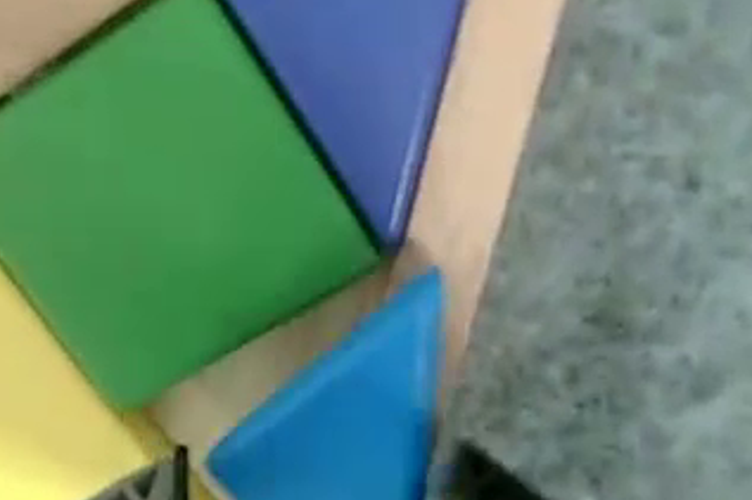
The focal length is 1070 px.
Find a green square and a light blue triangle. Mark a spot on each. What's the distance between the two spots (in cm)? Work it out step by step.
Green square: pixel (148, 183), depth ≈ 11.4 cm
Light blue triangle: pixel (342, 456), depth ≈ 11.7 cm
Offset across the image ≈ 3.6 cm
Depth offset = 11.7 - 11.4 = 0.3 cm
Distance = √(offset across the image² + depth offset²) = √(3.6² + 0.3²) = 3.6 cm
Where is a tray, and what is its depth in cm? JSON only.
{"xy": [539, 53], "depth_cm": 10.9}
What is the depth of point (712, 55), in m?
0.12
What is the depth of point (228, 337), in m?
0.12
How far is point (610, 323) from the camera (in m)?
0.13
